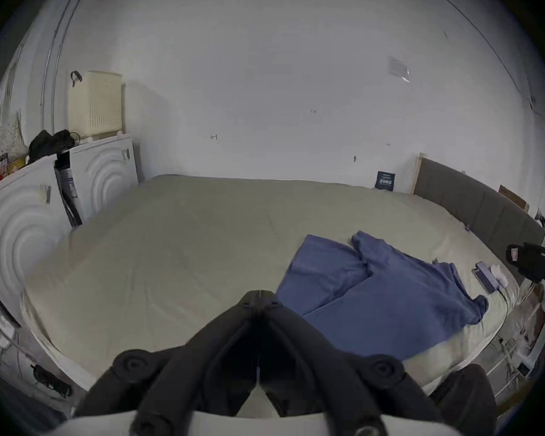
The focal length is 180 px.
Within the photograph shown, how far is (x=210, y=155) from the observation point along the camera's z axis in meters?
1.123

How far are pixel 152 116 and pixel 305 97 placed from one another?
1.063 meters

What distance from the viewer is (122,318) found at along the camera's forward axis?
23.6cm

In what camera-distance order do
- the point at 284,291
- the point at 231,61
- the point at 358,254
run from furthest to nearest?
the point at 231,61 > the point at 358,254 > the point at 284,291

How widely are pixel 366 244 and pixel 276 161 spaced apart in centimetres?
82.7

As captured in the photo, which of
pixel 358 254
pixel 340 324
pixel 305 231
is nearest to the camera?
pixel 340 324

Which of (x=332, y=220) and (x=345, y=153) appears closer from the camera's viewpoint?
(x=332, y=220)

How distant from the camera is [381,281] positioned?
14.92 inches

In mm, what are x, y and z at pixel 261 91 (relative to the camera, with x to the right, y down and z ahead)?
(-58, -789, 944)

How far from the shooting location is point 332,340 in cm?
25.9

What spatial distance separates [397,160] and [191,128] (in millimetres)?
1518

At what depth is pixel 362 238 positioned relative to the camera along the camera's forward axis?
532 mm

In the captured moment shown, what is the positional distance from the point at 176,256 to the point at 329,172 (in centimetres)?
108.7

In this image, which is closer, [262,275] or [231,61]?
[262,275]

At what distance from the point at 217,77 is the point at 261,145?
1.811 feet

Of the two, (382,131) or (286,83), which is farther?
(382,131)

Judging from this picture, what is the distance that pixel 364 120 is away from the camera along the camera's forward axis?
40.19 inches

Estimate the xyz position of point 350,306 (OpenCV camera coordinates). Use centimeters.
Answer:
(16.4, 18.2, 32.3)

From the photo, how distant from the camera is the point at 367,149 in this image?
1.115 metres

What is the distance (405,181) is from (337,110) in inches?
31.69

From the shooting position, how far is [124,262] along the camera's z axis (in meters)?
0.365

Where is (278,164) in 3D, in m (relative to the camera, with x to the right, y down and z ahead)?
(0.043, -0.357, 1.158)

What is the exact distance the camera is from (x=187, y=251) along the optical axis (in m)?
0.443
